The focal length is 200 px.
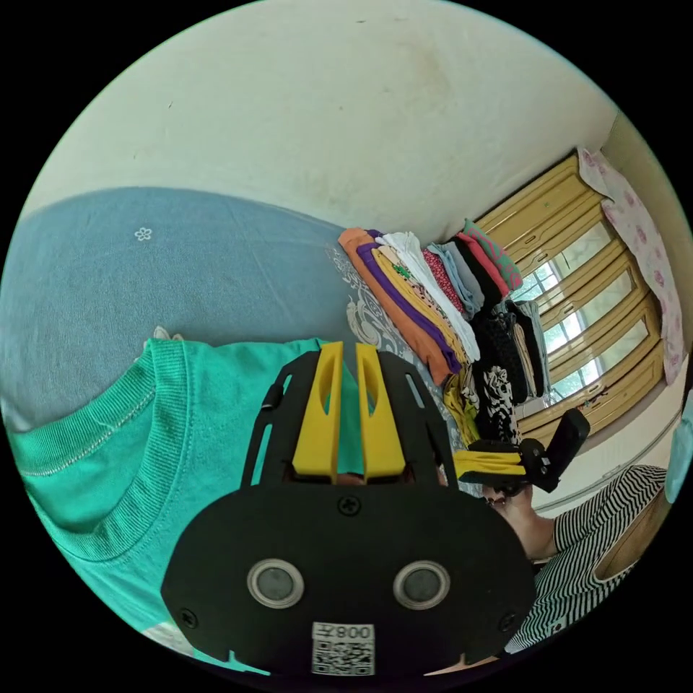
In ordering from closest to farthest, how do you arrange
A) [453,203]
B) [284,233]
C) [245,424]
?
[245,424] → [284,233] → [453,203]

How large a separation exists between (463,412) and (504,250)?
1366mm

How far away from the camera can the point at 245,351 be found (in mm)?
189

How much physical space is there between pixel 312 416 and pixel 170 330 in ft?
0.625

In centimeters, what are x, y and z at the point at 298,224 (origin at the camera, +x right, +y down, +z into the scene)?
(-13.0, -31.5, 44.0)

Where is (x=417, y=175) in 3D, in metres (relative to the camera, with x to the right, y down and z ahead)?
(0.253, -0.662, 0.570)

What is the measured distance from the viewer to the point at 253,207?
13.65 inches

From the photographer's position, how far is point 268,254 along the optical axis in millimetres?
315

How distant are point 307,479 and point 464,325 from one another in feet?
1.881

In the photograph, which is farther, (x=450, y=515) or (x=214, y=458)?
(x=214, y=458)

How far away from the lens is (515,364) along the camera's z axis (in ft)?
2.632

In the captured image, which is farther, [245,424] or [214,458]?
[245,424]

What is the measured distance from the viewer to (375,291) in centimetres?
51.8

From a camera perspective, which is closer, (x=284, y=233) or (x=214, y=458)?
(x=214, y=458)

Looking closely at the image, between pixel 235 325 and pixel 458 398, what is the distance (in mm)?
580

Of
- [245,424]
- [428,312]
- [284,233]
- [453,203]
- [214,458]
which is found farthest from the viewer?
[453,203]

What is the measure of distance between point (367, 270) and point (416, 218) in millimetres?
630

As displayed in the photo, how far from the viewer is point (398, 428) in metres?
0.074

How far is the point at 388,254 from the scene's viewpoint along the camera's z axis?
0.492 meters

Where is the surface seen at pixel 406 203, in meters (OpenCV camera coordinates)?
(0.236, -0.630, 0.712)

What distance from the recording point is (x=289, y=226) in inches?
16.08

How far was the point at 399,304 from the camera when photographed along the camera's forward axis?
0.498m

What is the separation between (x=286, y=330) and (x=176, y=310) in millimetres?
144
